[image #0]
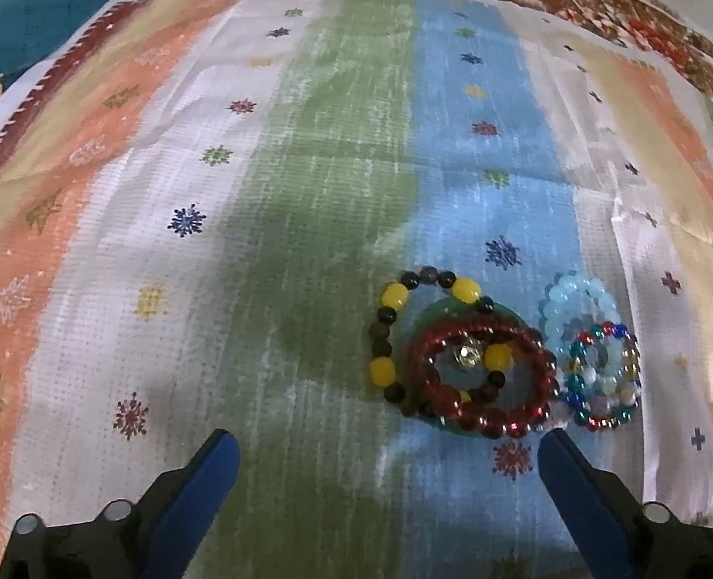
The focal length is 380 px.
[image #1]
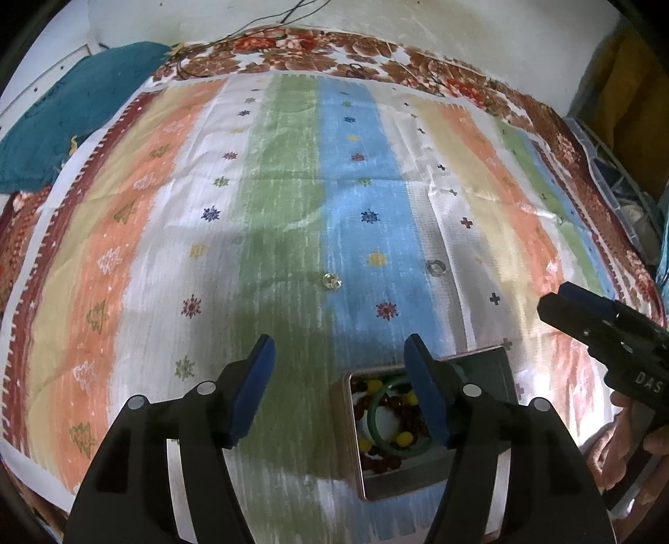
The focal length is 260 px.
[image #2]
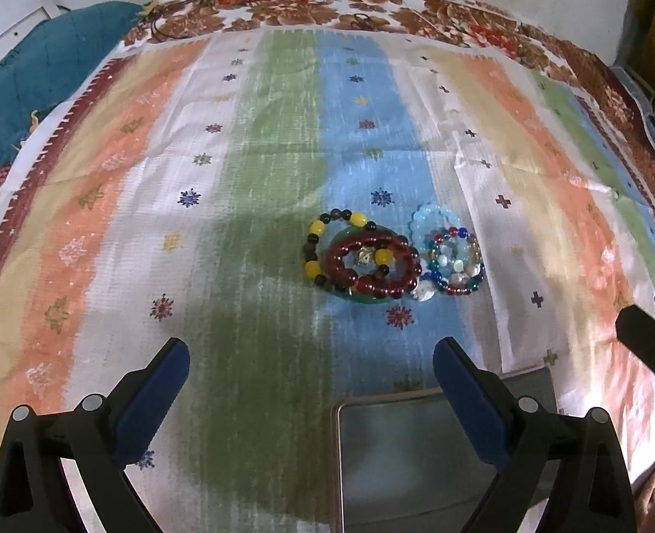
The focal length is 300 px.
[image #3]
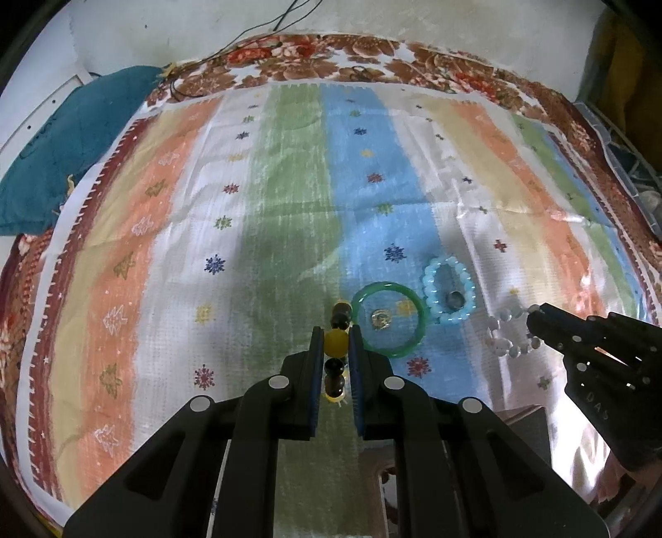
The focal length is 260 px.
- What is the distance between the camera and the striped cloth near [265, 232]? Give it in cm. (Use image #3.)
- 26.7cm
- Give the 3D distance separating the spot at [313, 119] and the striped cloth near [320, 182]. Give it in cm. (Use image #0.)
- 6.4cm
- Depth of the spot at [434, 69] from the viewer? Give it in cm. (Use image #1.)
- 59.1cm
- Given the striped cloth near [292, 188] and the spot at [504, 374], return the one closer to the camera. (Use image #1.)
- The spot at [504, 374]
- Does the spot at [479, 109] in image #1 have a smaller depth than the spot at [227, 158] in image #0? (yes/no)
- No
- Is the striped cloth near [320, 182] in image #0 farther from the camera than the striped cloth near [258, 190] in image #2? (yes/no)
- No
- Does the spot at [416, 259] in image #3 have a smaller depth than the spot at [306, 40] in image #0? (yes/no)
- Yes
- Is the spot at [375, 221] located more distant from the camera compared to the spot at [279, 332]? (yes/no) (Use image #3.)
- Yes
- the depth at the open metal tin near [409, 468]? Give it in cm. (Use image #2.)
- 17.0cm
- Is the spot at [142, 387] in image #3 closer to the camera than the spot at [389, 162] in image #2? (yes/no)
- Yes
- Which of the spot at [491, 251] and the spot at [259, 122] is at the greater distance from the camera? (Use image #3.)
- The spot at [259, 122]
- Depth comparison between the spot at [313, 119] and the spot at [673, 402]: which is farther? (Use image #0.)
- The spot at [313, 119]
